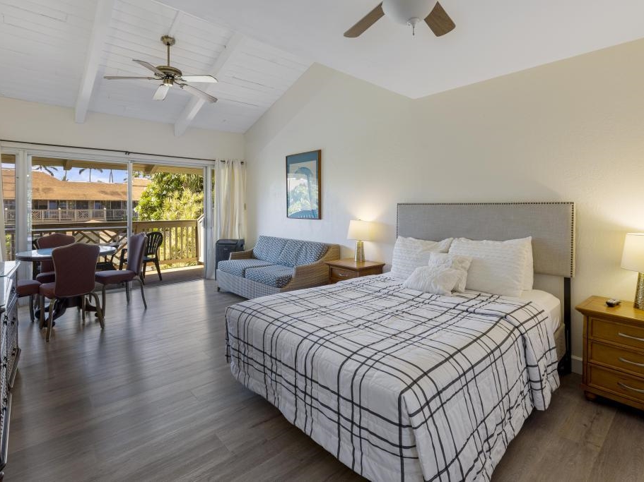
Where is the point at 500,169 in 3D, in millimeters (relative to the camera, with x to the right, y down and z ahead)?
(1575, -635, 3165)

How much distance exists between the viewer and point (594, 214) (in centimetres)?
270

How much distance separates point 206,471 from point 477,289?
2.24 m

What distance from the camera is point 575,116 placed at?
275 cm

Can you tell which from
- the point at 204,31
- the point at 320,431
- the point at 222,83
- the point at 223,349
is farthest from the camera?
the point at 222,83

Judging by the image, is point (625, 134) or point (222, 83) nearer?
point (625, 134)

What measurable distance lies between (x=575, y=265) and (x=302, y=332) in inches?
88.3

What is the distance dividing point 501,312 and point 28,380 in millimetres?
3375

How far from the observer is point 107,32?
3.66 meters

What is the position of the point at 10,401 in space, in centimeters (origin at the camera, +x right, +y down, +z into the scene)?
(-203, 105, 234)

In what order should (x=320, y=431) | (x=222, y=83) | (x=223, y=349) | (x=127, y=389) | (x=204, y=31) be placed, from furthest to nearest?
(x=222, y=83) → (x=204, y=31) → (x=223, y=349) → (x=127, y=389) → (x=320, y=431)

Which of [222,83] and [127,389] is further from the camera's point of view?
[222,83]

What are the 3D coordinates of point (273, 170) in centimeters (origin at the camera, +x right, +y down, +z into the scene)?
(-81, -118, 598)

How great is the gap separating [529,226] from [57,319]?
16.3 ft

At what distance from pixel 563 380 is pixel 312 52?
311cm

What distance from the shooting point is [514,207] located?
119 inches

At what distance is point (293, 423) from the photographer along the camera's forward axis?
6.50ft

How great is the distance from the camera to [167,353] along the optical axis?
3168 mm

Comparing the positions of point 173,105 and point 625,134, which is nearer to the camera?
point 625,134

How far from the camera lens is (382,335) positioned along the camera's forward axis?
1.93 meters

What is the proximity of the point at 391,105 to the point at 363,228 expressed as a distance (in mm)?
1413

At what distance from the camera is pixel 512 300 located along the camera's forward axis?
253 centimetres

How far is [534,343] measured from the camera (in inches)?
86.4
